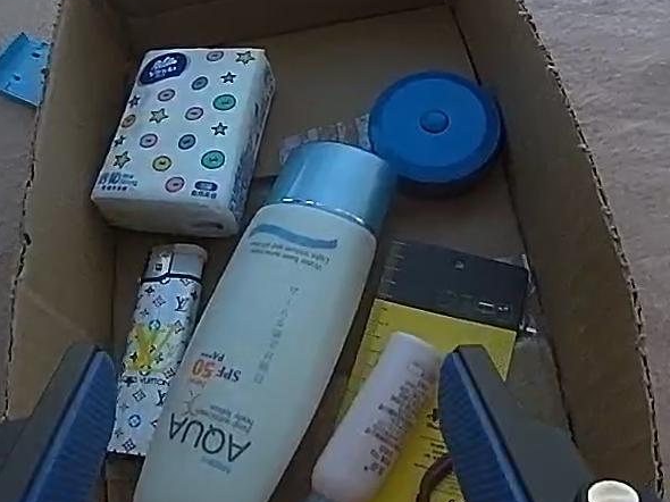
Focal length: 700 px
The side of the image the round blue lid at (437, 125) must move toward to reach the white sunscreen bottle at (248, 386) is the left.
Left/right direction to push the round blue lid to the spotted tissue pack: left.
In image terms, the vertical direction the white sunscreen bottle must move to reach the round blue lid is up.
